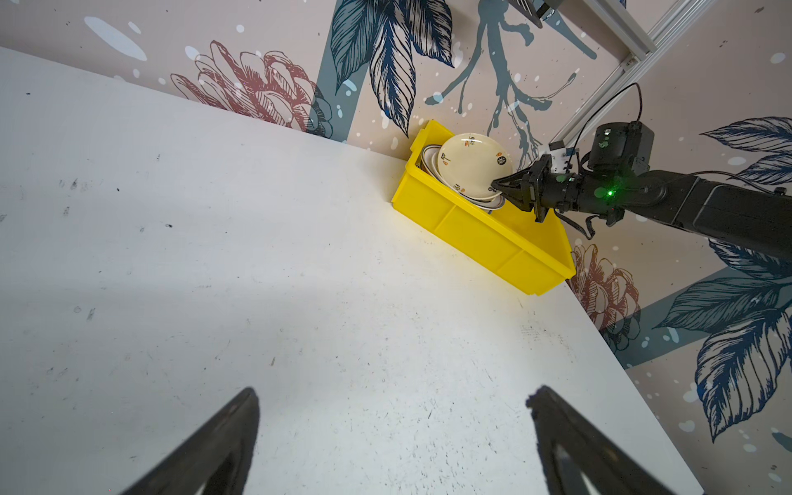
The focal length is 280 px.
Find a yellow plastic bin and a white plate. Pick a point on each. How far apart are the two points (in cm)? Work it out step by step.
Yellow plastic bin: at (521, 248), depth: about 50.4 cm
White plate: at (474, 160), depth: about 59.5 cm
Offset across the image: about 18.3 cm
Depth offset = 59.5 - 50.4 = 9.1 cm
Straight-line distance = sqrt(offset across the image^2 + depth offset^2) = sqrt(18.3^2 + 9.1^2) = 20.4 cm
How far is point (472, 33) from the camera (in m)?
0.532
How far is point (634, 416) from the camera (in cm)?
50.0
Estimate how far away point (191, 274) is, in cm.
30.0
